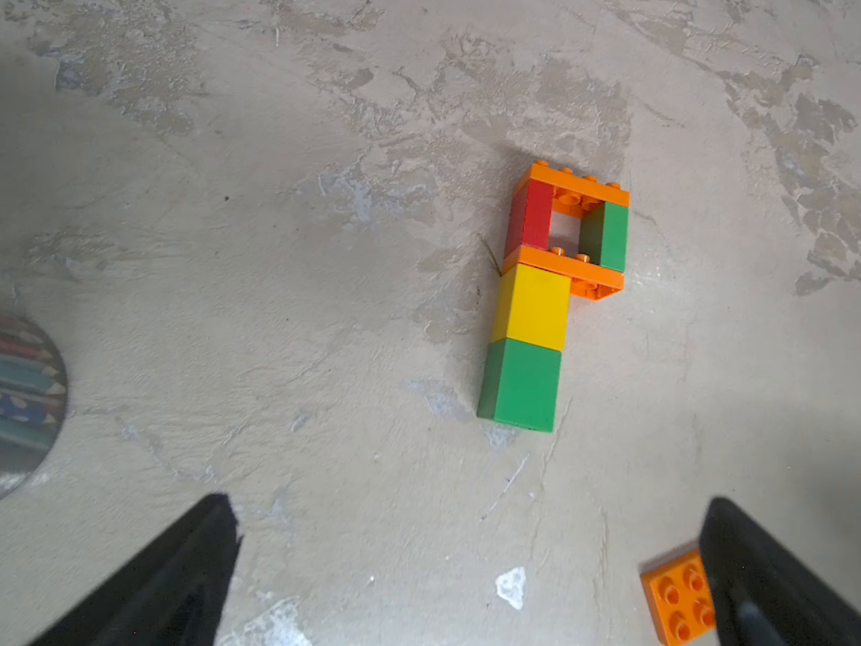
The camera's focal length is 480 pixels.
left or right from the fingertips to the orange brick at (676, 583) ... right
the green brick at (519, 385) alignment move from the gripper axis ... right by 2.4 centimetres, down by 7.6 centimetres
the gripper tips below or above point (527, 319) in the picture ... below
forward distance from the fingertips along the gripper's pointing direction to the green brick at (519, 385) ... 12.4 centimetres
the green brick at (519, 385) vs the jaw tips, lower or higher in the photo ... higher
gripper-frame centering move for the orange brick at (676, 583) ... right by 10.9 centimetres, down by 17.3 centimetres
